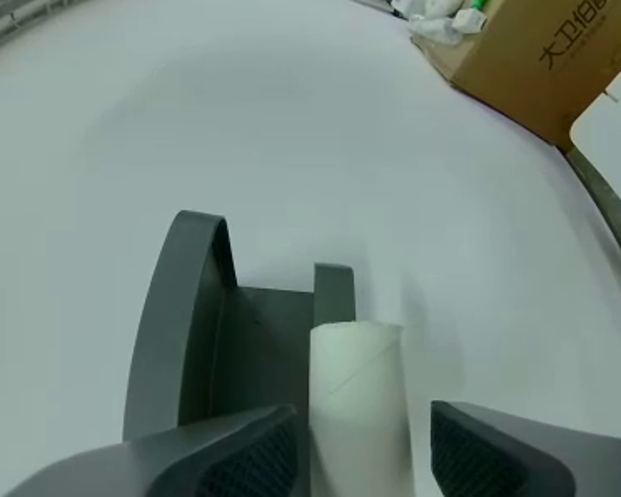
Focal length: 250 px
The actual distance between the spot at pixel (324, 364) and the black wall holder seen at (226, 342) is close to 11.8 centimeters.
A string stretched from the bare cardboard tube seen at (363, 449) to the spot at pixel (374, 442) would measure 0.4 centimeters.
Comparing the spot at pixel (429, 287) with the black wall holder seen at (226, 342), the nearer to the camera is the black wall holder seen at (226, 342).
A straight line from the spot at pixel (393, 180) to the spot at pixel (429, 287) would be 14.5 centimeters long.
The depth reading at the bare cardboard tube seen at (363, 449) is 6.5 centimeters.
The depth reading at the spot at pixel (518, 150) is 49.6 centimeters.
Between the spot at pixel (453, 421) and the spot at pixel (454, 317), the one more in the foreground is the spot at pixel (453, 421).
